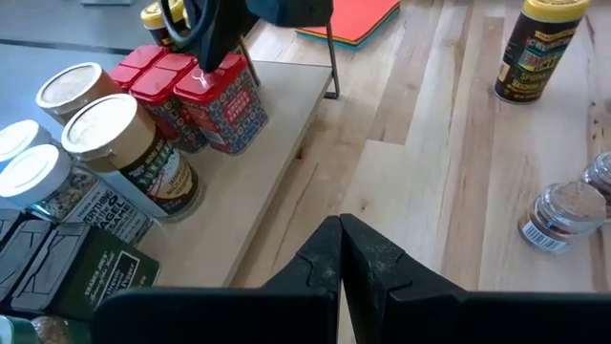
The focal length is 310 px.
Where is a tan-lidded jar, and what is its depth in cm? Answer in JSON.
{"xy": [113, 138], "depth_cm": 20.8}
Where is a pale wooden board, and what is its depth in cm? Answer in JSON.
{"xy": [198, 247], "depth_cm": 27.4}
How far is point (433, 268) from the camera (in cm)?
26.8
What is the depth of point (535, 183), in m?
0.293
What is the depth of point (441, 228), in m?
0.286
